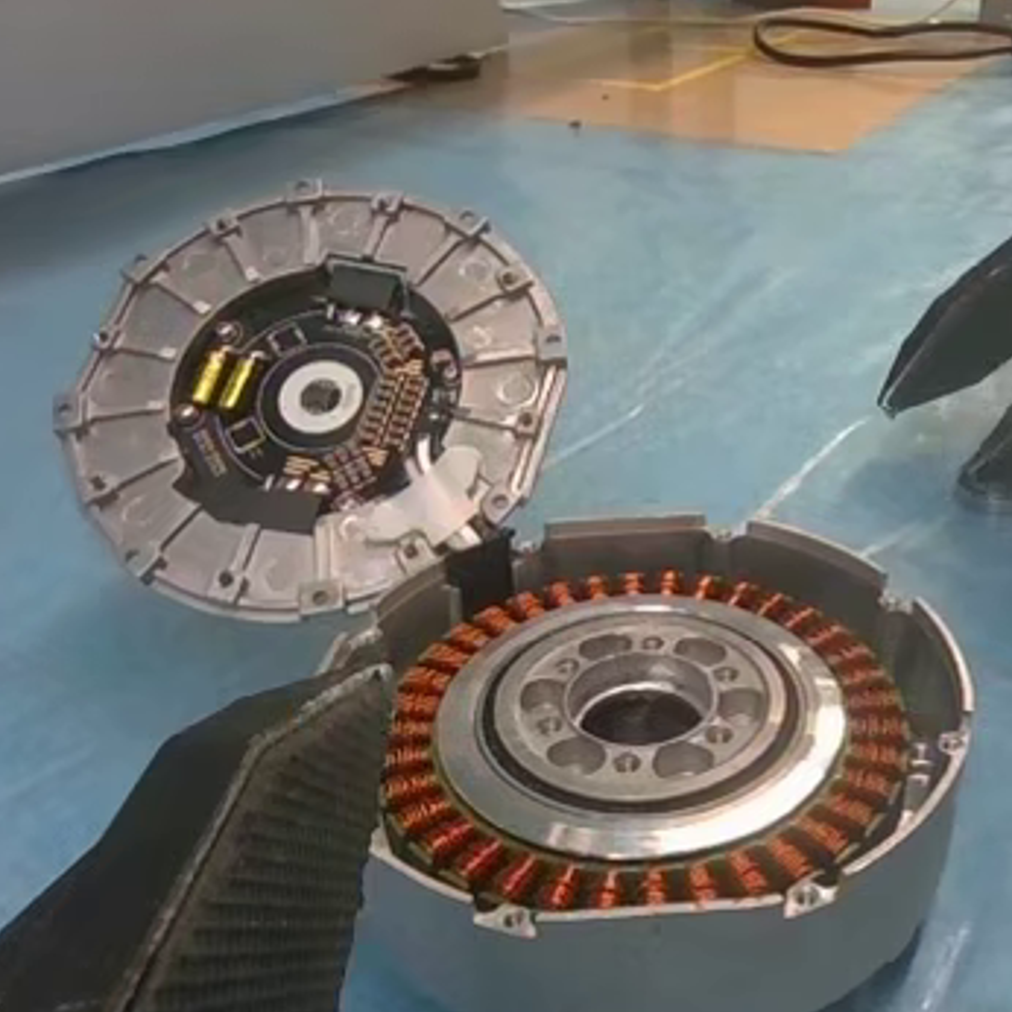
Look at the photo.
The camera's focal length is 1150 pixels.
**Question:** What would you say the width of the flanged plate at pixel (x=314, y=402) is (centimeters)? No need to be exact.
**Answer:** about 9 centimeters

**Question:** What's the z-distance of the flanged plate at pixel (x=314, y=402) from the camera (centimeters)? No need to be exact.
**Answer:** about 21 centimeters

